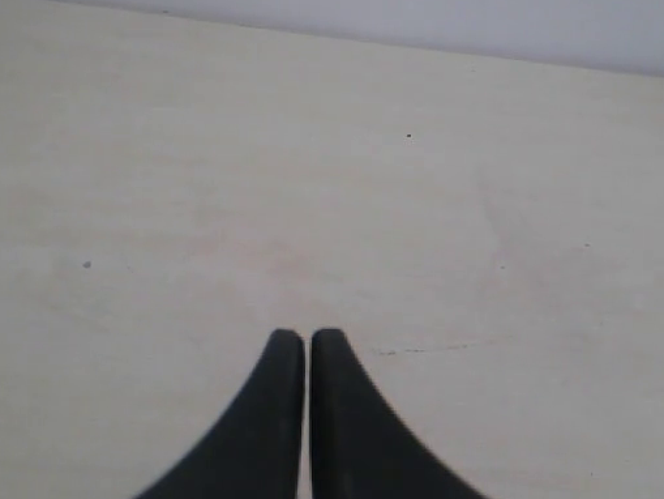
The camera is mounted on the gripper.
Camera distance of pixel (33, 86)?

about 48.7 cm

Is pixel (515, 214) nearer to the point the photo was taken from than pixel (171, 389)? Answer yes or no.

no

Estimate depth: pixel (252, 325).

about 34.2 cm

